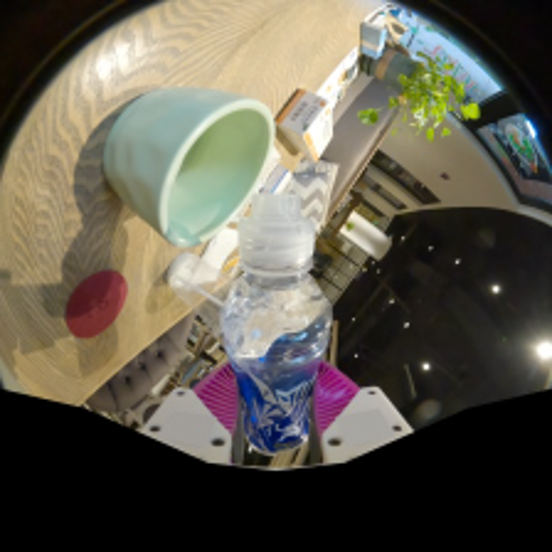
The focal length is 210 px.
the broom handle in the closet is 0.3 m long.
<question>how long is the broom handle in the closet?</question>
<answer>0.3 m</answer>
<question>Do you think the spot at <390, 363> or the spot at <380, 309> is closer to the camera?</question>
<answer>Going with the spot at <390, 363>.</answer>
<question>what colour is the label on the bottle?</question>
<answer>the label is mostly blue.</answer>
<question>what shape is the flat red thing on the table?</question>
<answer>it's round, like a disc.</answer>
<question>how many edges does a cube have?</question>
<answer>twelve edges</answer>
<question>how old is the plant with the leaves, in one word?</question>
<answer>unknown</answer>
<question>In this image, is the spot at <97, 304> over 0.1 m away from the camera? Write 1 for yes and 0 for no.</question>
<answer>1</answer>
